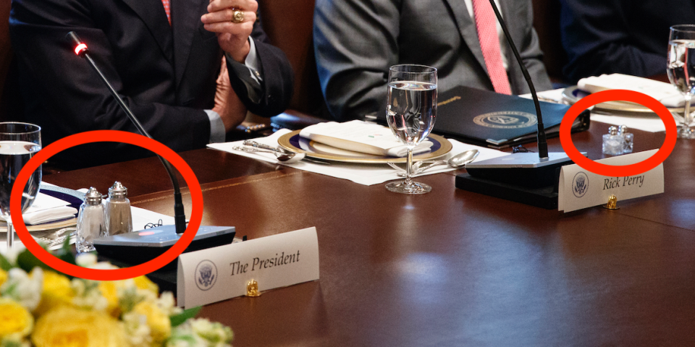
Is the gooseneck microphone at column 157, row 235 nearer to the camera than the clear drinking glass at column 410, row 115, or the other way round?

gooseneck microphone

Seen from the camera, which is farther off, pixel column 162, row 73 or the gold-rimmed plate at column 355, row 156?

pixel column 162, row 73

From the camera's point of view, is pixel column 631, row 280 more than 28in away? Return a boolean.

true

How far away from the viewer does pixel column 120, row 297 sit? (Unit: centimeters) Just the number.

100.3

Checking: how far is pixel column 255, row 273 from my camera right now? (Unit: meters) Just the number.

1.354

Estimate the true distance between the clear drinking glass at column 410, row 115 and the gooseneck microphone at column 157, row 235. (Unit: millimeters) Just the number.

518

